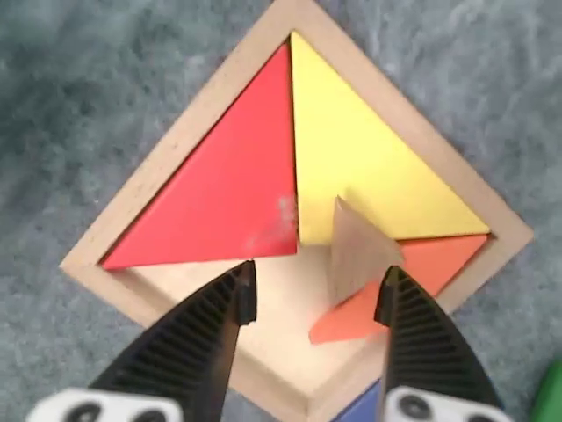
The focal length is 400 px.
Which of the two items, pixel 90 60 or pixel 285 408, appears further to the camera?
pixel 285 408

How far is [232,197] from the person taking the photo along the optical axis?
0.137 m

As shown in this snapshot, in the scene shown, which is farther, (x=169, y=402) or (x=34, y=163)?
(x=34, y=163)

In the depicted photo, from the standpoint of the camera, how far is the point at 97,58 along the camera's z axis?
0.132 m

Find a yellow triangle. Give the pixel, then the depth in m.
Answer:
[370, 167], 0.135 m

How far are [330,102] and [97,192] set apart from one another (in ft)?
0.290

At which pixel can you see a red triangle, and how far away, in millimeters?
(223, 198), 137 millimeters

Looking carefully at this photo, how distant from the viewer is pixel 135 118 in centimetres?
13.7

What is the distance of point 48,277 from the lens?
0.154 m

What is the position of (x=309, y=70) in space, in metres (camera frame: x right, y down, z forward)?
(0.010, -0.043, 0.126)

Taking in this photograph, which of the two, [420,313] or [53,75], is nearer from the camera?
[420,313]

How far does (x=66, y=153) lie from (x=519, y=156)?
161mm

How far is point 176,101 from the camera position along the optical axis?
0.135 metres

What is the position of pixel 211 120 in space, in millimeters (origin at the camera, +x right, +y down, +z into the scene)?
(-21, -28, 129)

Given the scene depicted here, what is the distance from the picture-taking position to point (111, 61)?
13.2 cm

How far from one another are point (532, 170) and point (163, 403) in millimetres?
144

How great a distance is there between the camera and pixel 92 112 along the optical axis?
13.6 centimetres

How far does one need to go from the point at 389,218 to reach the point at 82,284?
11.1 cm

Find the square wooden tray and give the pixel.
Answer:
[175, 145]

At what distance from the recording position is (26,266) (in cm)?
15.2
